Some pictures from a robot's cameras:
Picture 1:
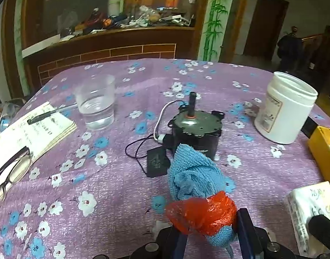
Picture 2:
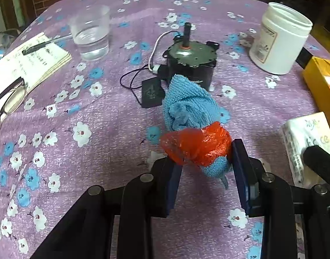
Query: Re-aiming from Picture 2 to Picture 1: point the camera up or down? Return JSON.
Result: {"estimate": "up"}
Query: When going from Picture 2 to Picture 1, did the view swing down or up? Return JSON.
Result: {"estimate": "up"}
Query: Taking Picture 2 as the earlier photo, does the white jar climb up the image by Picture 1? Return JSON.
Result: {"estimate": "no"}
